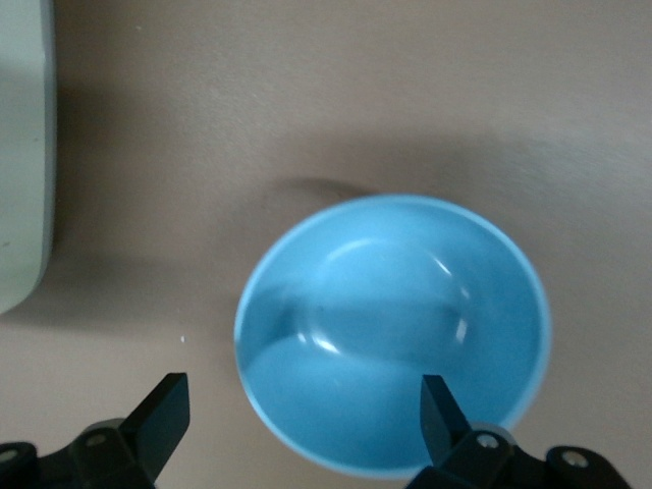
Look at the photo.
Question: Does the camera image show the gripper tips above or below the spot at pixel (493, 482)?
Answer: above

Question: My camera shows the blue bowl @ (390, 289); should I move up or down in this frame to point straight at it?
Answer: up

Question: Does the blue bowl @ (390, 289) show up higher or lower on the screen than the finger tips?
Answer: higher

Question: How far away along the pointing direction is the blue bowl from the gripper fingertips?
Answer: 4.9 centimetres

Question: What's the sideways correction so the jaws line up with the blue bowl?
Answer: right: 4.3 centimetres

